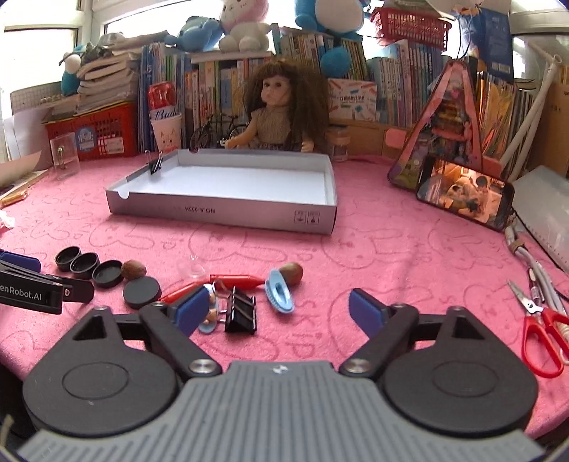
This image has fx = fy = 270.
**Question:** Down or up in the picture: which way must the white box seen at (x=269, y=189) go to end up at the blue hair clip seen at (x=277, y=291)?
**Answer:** Down.

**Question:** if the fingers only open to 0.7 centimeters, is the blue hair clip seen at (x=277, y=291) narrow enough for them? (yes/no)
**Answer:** No.

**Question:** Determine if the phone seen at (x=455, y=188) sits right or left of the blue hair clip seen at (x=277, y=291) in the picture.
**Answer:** Right.

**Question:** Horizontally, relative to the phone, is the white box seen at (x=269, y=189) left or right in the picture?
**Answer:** Left.

